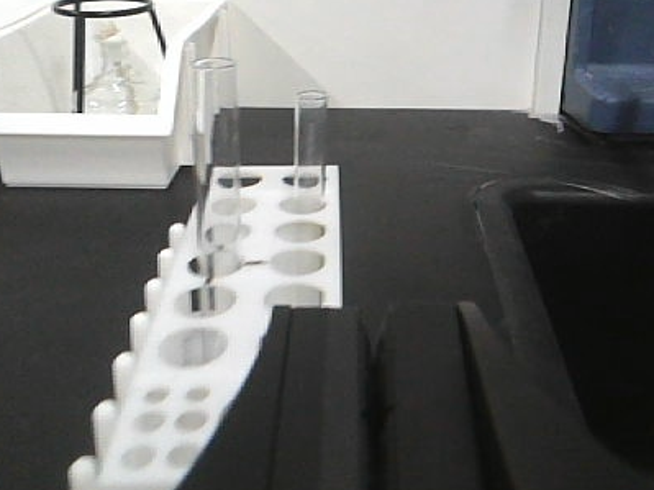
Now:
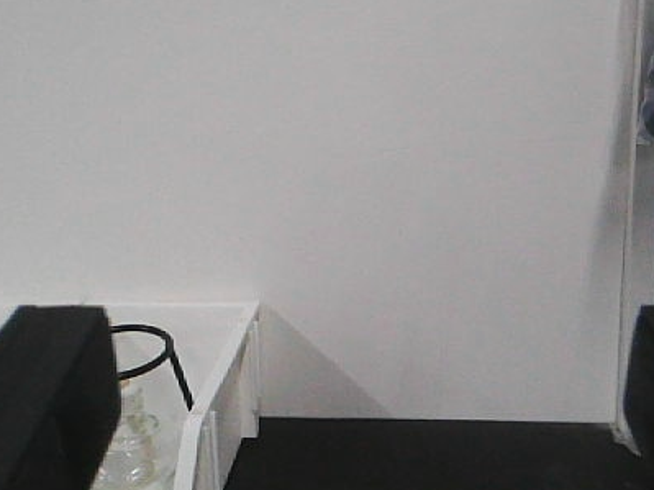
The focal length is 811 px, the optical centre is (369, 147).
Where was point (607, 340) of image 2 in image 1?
[528, 35]
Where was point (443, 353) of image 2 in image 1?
[388, 48]
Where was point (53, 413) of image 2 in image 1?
on the gripper
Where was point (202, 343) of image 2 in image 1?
[176, 31]
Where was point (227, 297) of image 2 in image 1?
out of view
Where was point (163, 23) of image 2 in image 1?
out of view
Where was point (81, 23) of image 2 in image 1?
out of view
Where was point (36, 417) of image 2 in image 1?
on the gripper
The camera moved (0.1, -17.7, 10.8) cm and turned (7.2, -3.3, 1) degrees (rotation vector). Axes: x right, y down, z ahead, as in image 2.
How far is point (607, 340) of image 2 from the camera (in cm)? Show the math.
In image 1: (528, 35)
Lens distortion: small
Without the rotation = (528, 35) rotated by (-7.2, 3.3, -1) degrees = (574, 134)
Parallax in y = 134 − 340 = -206 px
Pixels from centre = 134 − 147 = -13 px
Depth = (focal length × move down − pixels from centre × move ahead) / parallax = (811 × (-17.7) − (-13) × 10.8) / (-206) = (-14354.7 − (-140.4)) / (-206) = -14214.3 / (-206) = 69.0 cm
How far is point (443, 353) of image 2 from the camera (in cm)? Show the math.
In image 1: (388, 48)
Lens distortion: small
Without the rotation = (388, 48) rotated by (-7.2, 3.3, -1) degrees = (434, 150)
Parallax in y = 150 − 353 = -203 px
Pixels from centre = 150 − 147 = 3 px
Depth = (focal length × move down − pixels from centre × move ahead) / parallax = (811 × (-17.7) − 3 × 10.8) / (-203) = (-14354.7 − 32.4) / (-203) = -14387.1 / (-203) = 70.9 cm
